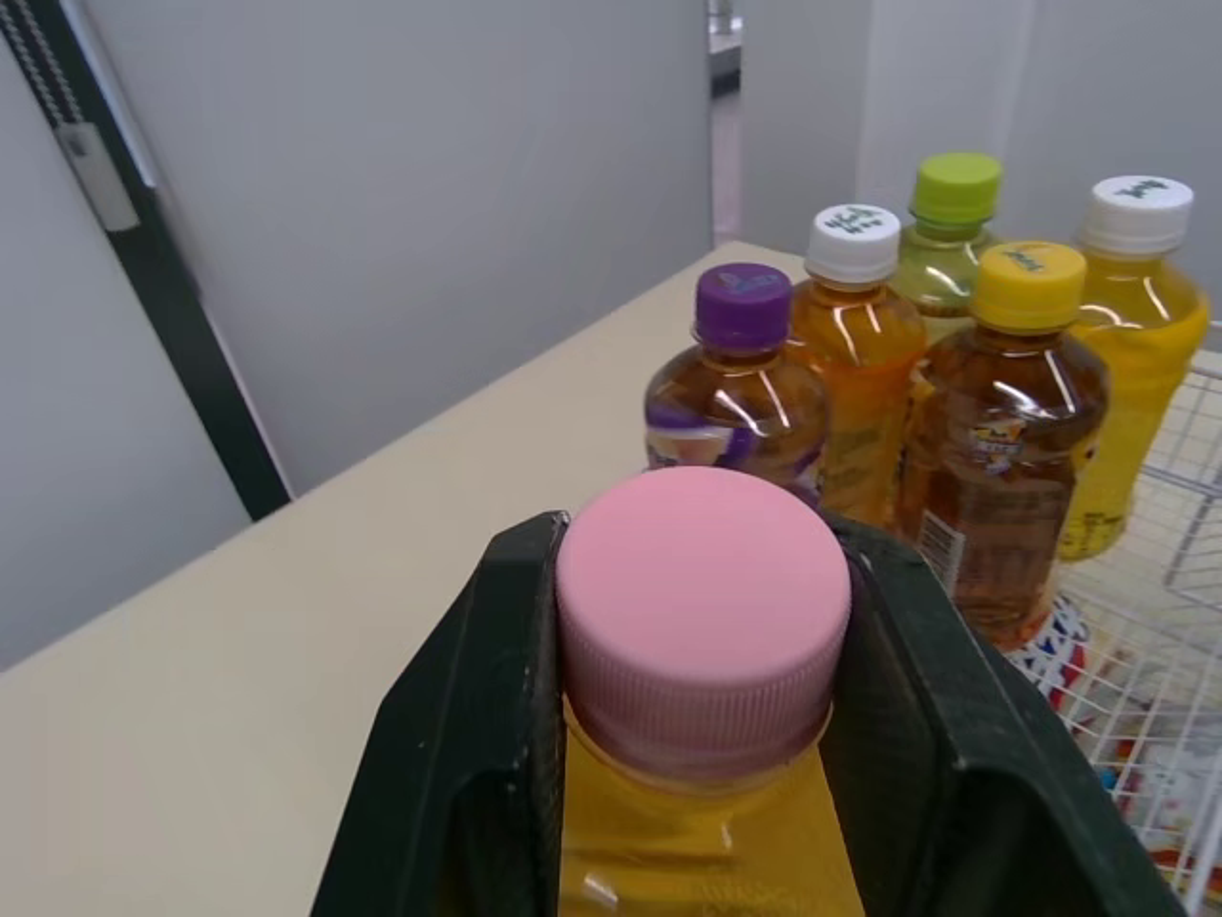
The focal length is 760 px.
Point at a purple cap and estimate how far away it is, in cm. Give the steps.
Position in the image: (739, 297)
Endpoints: (695, 307), (789, 307)
Span in the image = 789 - 695 = 94 px
Real span: about 2.8 cm
Depth = focal length * real span / span in the image = 760 * 2.8 / 94 = 22.6 cm
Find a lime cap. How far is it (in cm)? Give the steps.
Position in the image: (957, 190)
Endpoints: (916, 177), (996, 197)
Span in the image = sqrt((996 - 916)^2 + (197 - 177)^2) = 82 px
Real span: about 3.0 cm
Depth = focal length * real span / span in the image = 760 * 3.0 / 82 = 27.8 cm
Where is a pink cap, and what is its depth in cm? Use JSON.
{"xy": [701, 581], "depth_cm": 7.8}
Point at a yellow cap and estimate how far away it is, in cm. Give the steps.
Position in the image: (1028, 285)
Endpoints: (978, 278), (1080, 296)
Span in the image = sqrt((1080 - 978)^2 + (296 - 278)^2) = 104 px
Real span: about 2.9 cm
Depth = focal length * real span / span in the image = 760 * 2.9 / 104 = 21.2 cm
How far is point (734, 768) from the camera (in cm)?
7.5
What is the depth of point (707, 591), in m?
0.077
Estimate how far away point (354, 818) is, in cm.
5.8
